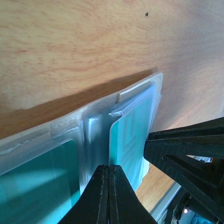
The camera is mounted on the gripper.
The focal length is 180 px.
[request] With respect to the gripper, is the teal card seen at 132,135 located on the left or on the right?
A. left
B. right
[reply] B. right
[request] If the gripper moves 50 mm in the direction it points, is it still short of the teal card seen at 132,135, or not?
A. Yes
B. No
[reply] B. No
